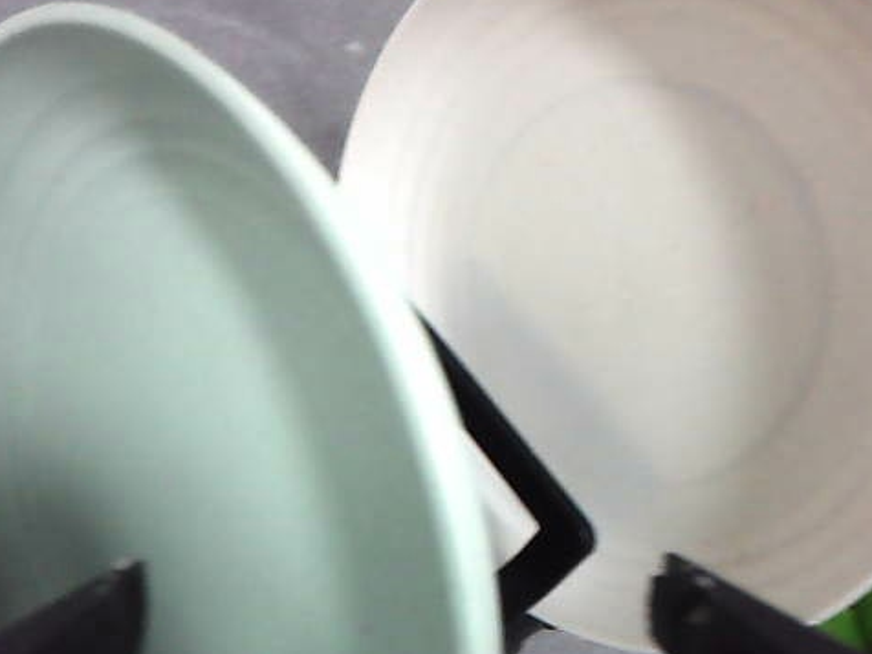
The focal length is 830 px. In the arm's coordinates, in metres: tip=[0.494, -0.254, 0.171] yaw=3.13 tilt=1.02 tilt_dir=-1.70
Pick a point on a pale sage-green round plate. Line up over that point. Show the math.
Pale sage-green round plate: at (162, 370)
Going straight down, the gripper lands at: (401, 585)
Gap right in the picture ≈ -0.049 m
Gap up in the picture ≈ 0.059 m
Picture right, in the arm's axes = (cos(yaw), sin(yaw)) = (cos(3.13), sin(3.13)) = (-1.000, 0.012)
Picture up, in the arm's axes = (-sin(yaw), cos(yaw)) = (-0.012, -1.000)
Move = gap right × picture right + gap up × picture up = -0.049 × (-1.000, 0.012) + 0.059 × (-0.012, -1.000) = (0.048, -0.060) m
Goal = tip + move = (0.494, -0.254) + (0.048, -0.060) = (0.542, -0.314) m
Distance to move = √(0.048² + (-0.060)²) = 0.077 m
Already lined up (within 0.02 m)? 0.077 ≥ 0.02, so no
